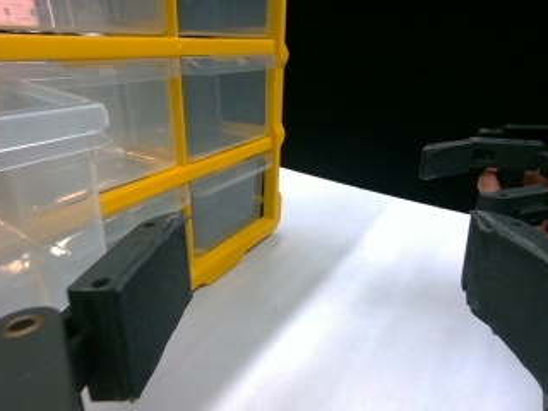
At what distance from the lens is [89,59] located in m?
0.216

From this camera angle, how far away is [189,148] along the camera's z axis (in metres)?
0.305

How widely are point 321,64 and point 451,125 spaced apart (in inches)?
17.43

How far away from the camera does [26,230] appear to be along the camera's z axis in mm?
129

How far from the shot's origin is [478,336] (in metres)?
0.307

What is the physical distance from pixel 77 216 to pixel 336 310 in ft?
0.809

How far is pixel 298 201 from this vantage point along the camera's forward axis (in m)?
0.543

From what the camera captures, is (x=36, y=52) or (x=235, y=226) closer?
(x=36, y=52)

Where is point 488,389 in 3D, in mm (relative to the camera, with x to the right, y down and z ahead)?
(157, 135, 260)

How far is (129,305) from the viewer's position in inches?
2.76

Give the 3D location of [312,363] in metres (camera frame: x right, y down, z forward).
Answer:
(0.030, 0.120, 0.279)

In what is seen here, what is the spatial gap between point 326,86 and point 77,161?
1.133 metres

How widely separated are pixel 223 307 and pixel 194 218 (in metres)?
0.083

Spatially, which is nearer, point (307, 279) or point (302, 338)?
point (302, 338)

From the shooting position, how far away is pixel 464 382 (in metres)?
0.265

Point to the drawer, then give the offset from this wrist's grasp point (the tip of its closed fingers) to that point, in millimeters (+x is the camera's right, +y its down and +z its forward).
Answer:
[12, 172], offset (-97, -18, 6)

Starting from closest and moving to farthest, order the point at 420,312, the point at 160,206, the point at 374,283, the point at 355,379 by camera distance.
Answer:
1. the point at 355,379
2. the point at 160,206
3. the point at 420,312
4. the point at 374,283

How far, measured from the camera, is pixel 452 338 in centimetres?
30.4
